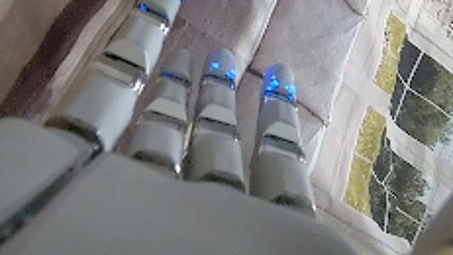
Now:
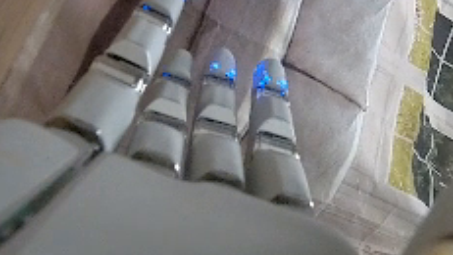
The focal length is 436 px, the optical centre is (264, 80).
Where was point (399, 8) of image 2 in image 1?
[368, 30]
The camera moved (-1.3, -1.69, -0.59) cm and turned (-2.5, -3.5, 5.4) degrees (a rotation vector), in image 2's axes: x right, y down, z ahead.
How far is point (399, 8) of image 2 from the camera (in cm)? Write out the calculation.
In image 1: (368, 30)
Lens distortion: small, but non-square pixels can throw off triangulation
Depth by eye ≈ 70.4 cm
